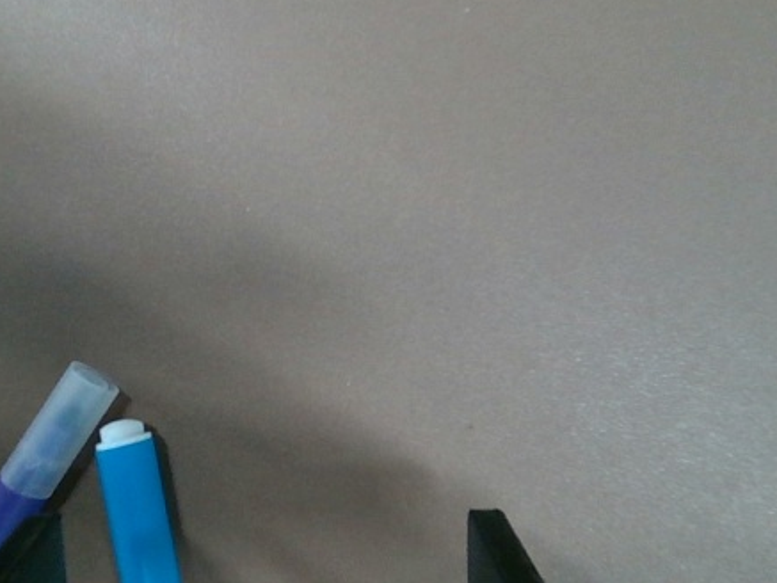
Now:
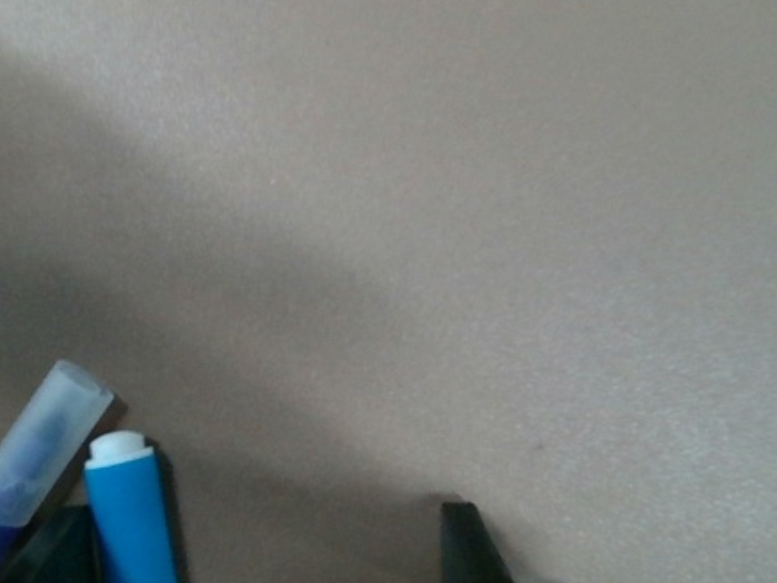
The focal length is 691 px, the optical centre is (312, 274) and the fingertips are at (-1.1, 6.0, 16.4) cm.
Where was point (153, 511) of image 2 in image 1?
[152, 483]
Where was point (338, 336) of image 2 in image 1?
[326, 330]
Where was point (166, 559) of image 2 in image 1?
[164, 520]
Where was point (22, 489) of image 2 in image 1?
[46, 468]
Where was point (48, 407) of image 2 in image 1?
[65, 401]
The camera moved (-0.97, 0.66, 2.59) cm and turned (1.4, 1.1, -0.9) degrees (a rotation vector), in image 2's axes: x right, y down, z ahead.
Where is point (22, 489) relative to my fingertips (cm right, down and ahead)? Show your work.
In image 1: (46, 468)
Lens distortion: small
With the camera's turn undone = (46, 468) rotated by (-1.4, -1.1, 0.9) degrees = (25, 484)
Parallax in y = 484 - 489 = -5 px, too small to triangulate
Depth ≈ 14.7 cm
Right of the camera = (x - centre x) · depth / focal length = (22 - 312) · 14.7 / 691 = -6.2 cm
Down from the camera = (y - centre y) · depth / focal length = (489 - 274) · 14.7 / 691 = 4.6 cm
From the fingertips = (right, down, depth) - fingertips = (-6.2, 4.6, 14.7) - (-1.1, 6.0, 16.4) = (-5.1, -1.4, -1.7) cm
If I closed now, would that point be between the fingertips? no
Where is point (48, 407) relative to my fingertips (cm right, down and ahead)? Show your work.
In image 1: (65, 401)
Lens distortion: small
With the camera's turn undone = (65, 401) rotated by (-1.4, -1.1, 0.9) degrees = (47, 415)
Parallax in y = 415 - 407 = 8 px, too small to triangulate
Depth ≈ 14.9 cm
Right of the camera = (x - centre x) · depth / focal length = (48 - 312) · 14.9 / 691 = -5.7 cm
Down from the camera = (y - centre y) · depth / focal length = (407 - 274) · 14.9 / 691 = 2.9 cm
From the fingertips = (right, down, depth) - fingertips = (-5.7, 2.9, 14.9) - (-1.1, 6.0, 16.4) = (-4.6, -3.1, -1.5) cm
If I closed now, would that point be between the fingertips? no
